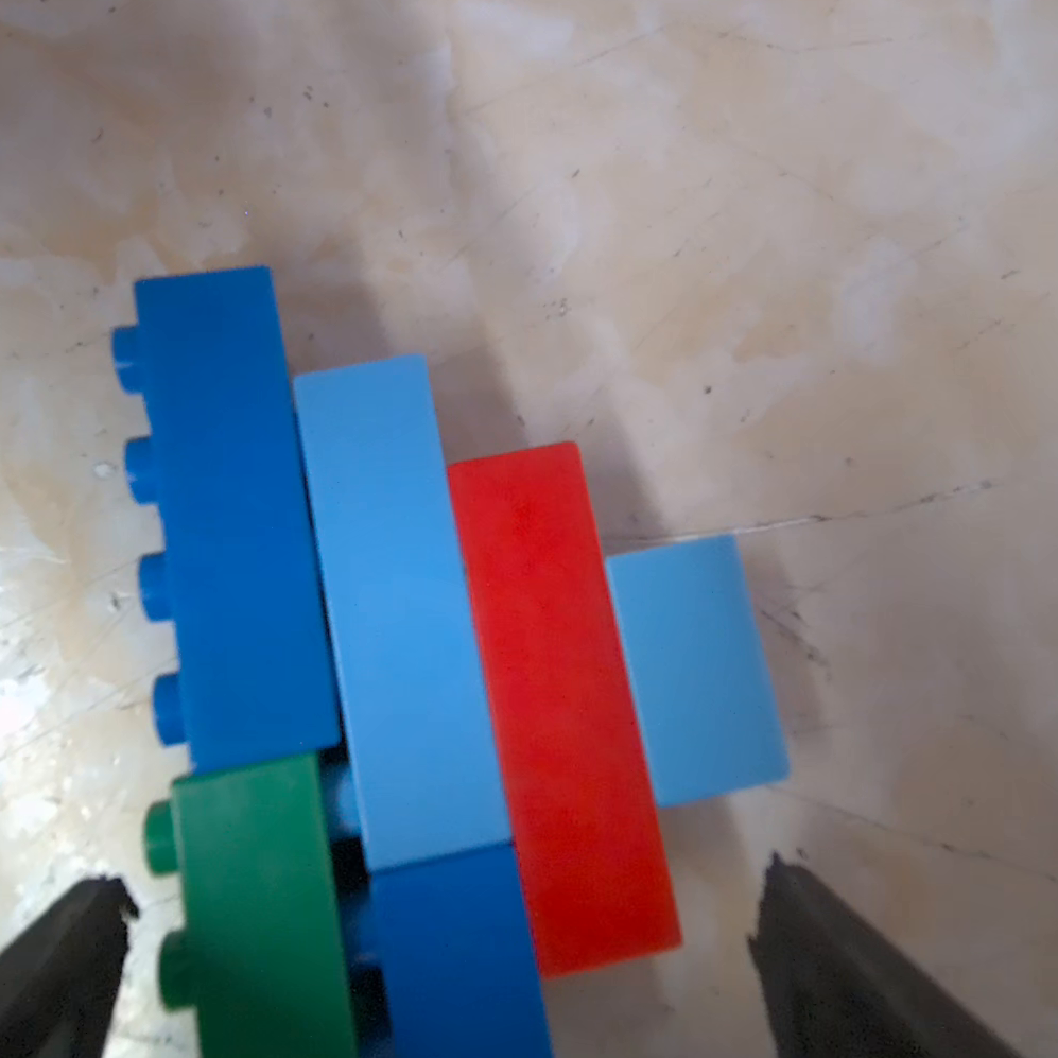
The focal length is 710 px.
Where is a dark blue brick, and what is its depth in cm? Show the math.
Location: (223, 516)
Opposite edges: (163, 528), (309, 508)
Apparent size = √((309 − 163)² + (528 − 508)²) = 147 px
Actual size ≈ 2.0 cm
Distance = focal length × actual size ÷ apparent size = 710 × 2.0 ÷ 147 = 9.7 cm
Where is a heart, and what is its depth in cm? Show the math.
Location: (401, 617)
Opposite edges: (158, 725), (769, 683)
Apparent size = √((769 − 158)² + (725 − 683)²) = 612 px
Actual size ≈ 8.6 cm
Distance = focal length × actual size ÷ apparent size = 710 × 8.6 ÷ 612 = 10.0 cm
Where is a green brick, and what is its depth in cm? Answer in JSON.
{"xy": [269, 948], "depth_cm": 9.1}
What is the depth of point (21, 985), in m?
0.075
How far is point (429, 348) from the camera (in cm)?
13.7
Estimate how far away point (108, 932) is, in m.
0.093
